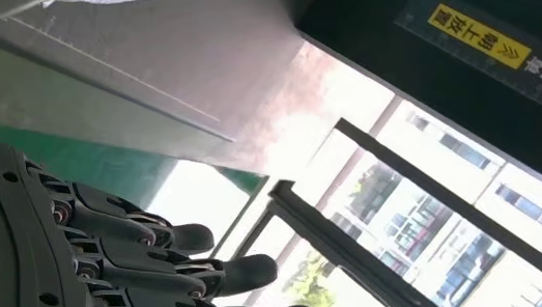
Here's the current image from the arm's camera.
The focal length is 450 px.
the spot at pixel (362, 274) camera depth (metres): 2.3
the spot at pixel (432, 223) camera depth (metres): 2.3
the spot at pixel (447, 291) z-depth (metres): 2.2
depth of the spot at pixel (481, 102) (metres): 0.4
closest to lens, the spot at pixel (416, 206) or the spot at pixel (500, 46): spot at pixel (500, 46)
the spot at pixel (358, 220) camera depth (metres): 2.4
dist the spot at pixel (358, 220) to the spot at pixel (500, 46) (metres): 2.1
